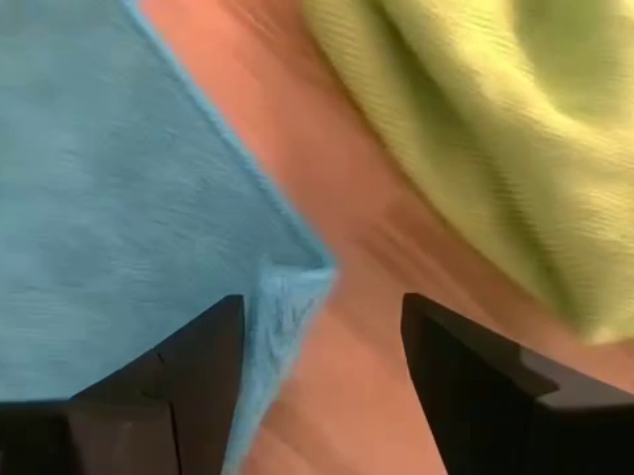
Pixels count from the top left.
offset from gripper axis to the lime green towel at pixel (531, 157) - Right by 5 centimeters and up by 4 centimeters.
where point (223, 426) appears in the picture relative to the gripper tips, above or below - Below.
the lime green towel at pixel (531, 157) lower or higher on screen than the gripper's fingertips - Higher.
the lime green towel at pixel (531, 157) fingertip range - 6 centimeters.
